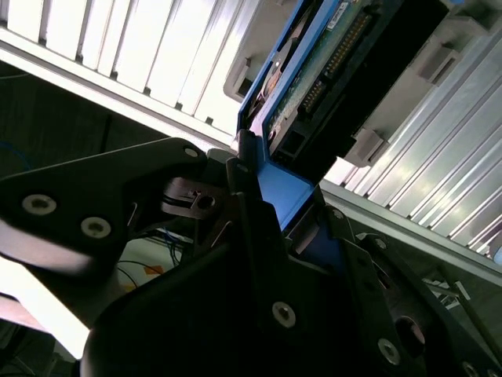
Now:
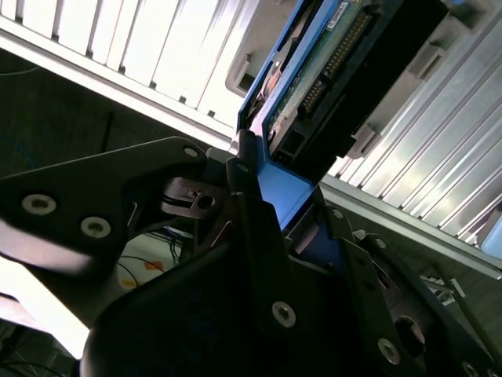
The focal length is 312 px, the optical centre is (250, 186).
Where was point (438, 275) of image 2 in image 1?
[442, 278]
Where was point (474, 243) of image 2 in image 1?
[486, 253]
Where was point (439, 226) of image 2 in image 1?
[449, 236]
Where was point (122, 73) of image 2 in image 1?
[114, 79]
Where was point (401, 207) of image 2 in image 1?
[409, 217]
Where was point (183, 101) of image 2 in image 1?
[179, 108]
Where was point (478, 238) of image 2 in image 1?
[491, 248]
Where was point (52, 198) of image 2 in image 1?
on the gripper
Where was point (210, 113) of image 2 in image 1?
[208, 120]
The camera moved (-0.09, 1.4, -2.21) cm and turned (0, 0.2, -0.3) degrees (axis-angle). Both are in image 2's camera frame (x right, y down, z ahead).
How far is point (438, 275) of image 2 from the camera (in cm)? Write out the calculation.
In image 1: (442, 278)
Lens distortion: small
With the camera's turn undone = (442, 278) rotated by (0, -0.2, 0.3) degrees = (440, 279)
Disparity in y = 279 - 275 = 4 px, too small to triangulate
Depth by eye ~ 170.0 cm
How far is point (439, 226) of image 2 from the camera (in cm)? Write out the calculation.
In image 1: (449, 236)
Lens distortion: small
With the camera's turn undone = (449, 236) rotated by (0, -0.2, 0.3) degrees = (447, 237)
Disparity in y = 237 - 226 = 11 px
Pixels from centre = 237 - 186 = 51 px
Depth = (focal length * move down - pixels from centre * move ahead) / disparity = (312 * 1.4 - 51 * (-2.21)) / 11 = (436.8 - (-112.71)) / 11 = 549.51 / 11 = 50.0 cm
